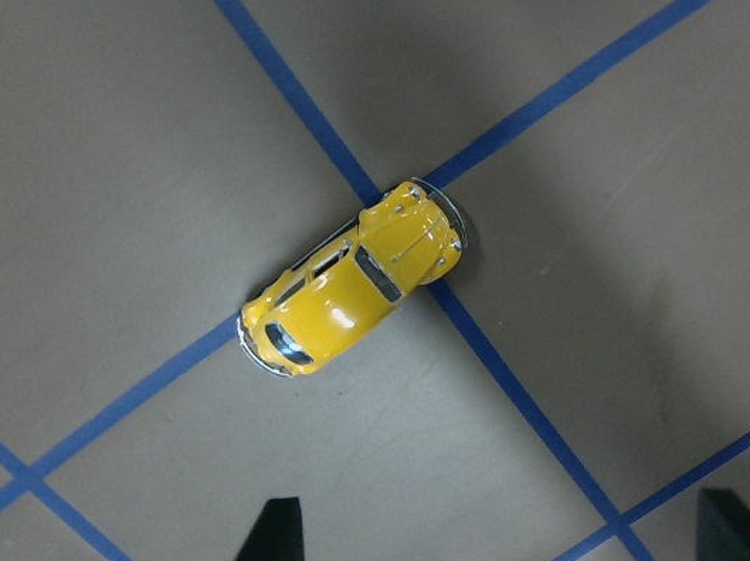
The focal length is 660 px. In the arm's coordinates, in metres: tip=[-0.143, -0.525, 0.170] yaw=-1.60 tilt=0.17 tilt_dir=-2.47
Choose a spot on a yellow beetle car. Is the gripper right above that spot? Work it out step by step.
Yellow beetle car: at (403, 242)
Going straight down, the gripper lands at: (431, 308)
Gap right in the picture ≈ -0.014 m
Gap up in the picture ≈ 0.038 m
Picture right, in the arm's axes = (cos(yaw), sin(yaw)) = (cos(-1.60), sin(-1.60)) = (-0.029, -1.000)
Picture up, in the arm's axes = (-sin(yaw), cos(yaw)) = (1.000, -0.029)
Move = gap right × picture right + gap up × picture up = -0.014 × (-0.029, -1.000) + 0.038 × (1.000, -0.029) = (0.038, 0.013) m
New position = tip + move = (-0.143, -0.525) + (0.038, 0.013) = (-0.105, -0.512) m
Length of the move = √(0.038² + 0.013²) = 0.040 m
Lined up (within 0.02 m)? 0.040 ≥ 0.02, so no
